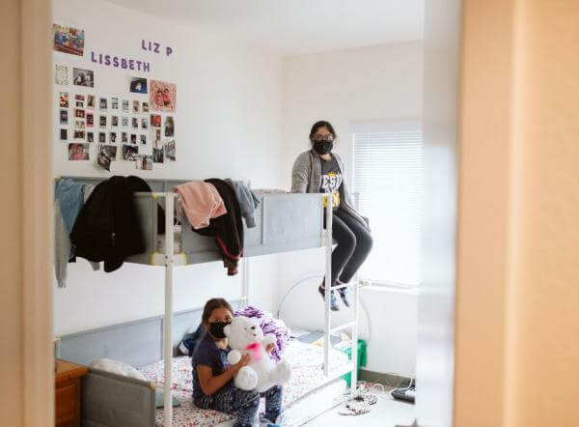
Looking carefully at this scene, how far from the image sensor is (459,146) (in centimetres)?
77

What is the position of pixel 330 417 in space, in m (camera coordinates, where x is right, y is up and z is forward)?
(0.27, -1.33, 4.05)

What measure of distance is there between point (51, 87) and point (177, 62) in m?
3.51

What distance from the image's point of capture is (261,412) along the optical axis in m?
3.51

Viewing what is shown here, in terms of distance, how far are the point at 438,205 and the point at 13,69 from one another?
1.99ft

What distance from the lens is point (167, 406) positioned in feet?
9.39

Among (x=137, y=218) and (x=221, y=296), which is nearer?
(x=137, y=218)

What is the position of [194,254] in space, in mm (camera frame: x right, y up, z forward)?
(-463, -200, 3023)

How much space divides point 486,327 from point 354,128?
418 centimetres

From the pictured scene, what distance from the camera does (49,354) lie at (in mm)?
871

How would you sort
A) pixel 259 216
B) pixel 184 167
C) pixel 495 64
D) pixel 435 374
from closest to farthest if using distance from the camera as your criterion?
pixel 495 64, pixel 435 374, pixel 259 216, pixel 184 167

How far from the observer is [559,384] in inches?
29.3

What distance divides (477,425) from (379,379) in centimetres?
413

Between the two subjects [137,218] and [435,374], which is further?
[137,218]

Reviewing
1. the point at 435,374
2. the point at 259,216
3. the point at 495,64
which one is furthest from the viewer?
the point at 259,216

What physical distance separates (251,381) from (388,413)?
1.31 meters

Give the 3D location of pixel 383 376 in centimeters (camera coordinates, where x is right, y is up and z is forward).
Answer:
(72, -124, 473)

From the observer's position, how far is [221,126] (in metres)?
4.63

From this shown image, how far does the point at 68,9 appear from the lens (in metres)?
3.48

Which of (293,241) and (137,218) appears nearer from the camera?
(137,218)

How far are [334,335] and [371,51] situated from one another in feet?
7.22

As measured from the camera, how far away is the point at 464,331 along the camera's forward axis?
2.49 ft

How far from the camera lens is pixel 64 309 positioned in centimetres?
353
